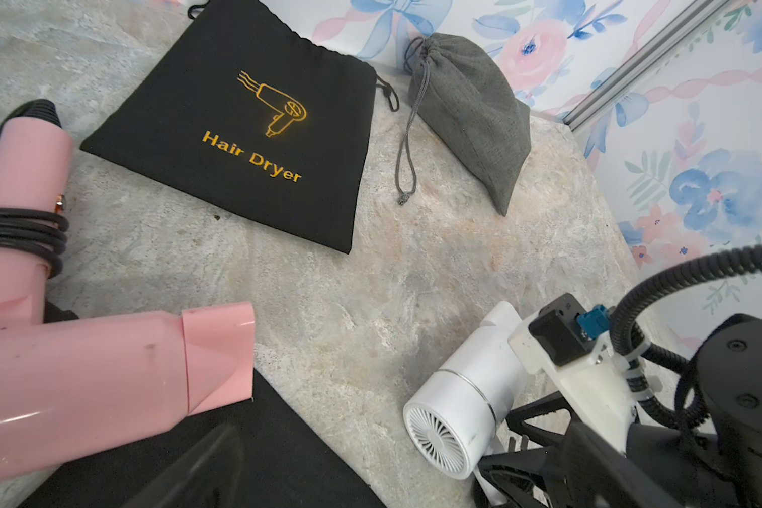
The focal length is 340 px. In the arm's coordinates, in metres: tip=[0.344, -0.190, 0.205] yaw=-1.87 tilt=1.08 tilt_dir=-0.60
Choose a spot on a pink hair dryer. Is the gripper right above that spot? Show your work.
Pink hair dryer: at (75, 385)
Spot straight below the gripper: (276, 453)
Gap right in the picture ≈ -0.108 m
Gap up in the picture ≈ 0.024 m
Picture right, in the arm's axes = (cos(yaw), sin(yaw)) = (cos(-1.87), sin(-1.87)) = (-0.295, -0.956)
Picture up, in the arm's axes = (-sin(yaw), cos(yaw)) = (0.956, -0.295)
Move = gap right × picture right + gap up × picture up = -0.108 × (-0.295, -0.956) + 0.024 × (0.956, -0.295) = (0.055, 0.096) m
Goal = tip + move = (0.344, -0.190) + (0.055, 0.096) = (0.399, -0.094) m
Distance to move = √(0.055² + 0.096²) = 0.111 m
Lined up (within 0.02 m)? 0.111 ≥ 0.02, so no
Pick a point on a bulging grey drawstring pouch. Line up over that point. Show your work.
Bulging grey drawstring pouch: at (466, 116)
Spot straight below the gripper: (276, 453)
Gap right in the picture ≈ 0.154 m
Gap up in the picture ≈ 0.341 m
Picture right, in the arm's axes = (cos(yaw), sin(yaw)) = (cos(-1.87), sin(-1.87)) = (-0.295, -0.956)
Picture up, in the arm's axes = (-sin(yaw), cos(yaw)) = (0.956, -0.295)
Move = gap right × picture right + gap up × picture up = 0.154 × (-0.295, -0.956) + 0.341 × (0.956, -0.295) = (0.281, -0.248) m
Goal = tip + move = (0.344, -0.190) + (0.281, -0.248) = (0.625, -0.438) m
Distance to move = √(0.281² + (-0.248)²) = 0.375 m
Lined up to begin with (within 0.02 m)? 0.375 ≥ 0.02, so no
